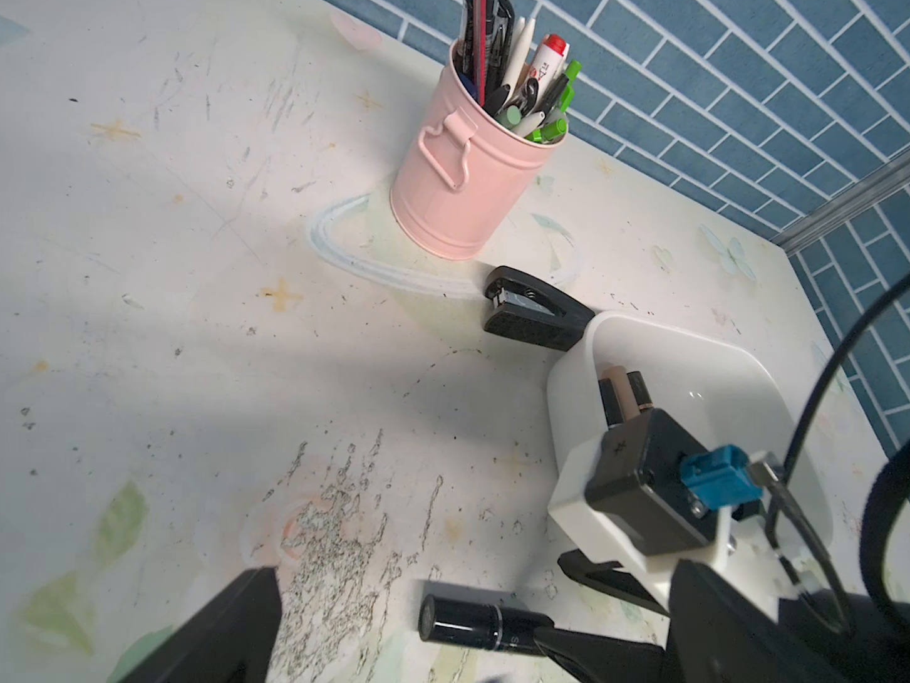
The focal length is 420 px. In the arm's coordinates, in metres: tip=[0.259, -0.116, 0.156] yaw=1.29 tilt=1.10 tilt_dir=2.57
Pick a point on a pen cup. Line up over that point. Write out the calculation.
Pen cup: pixel (468, 170)
Spot straight below the gripper: (320, 596)
Error right in the image ≈ 0.034 m
Error up in the image ≈ 0.226 m
Image right, in the arm's axes = (cos(yaw), sin(yaw)) = (cos(1.29), sin(1.29)) = (0.277, 0.961)
Image up, in the arm's axes = (-sin(yaw), cos(yaw)) = (-0.961, 0.277)
Move = error right · image right + error up · image up = 0.034 · (0.277, 0.961) + 0.226 · (-0.961, 0.277) = (-0.208, 0.095) m
Goal = tip + move = (0.259, -0.116) + (-0.208, 0.095) = (0.051, -0.021) m
Length of the move = √((-0.208)² + 0.095²) = 0.229 m
Lined up before moving (within 0.02 m)? 0.229 ≥ 0.02, so no
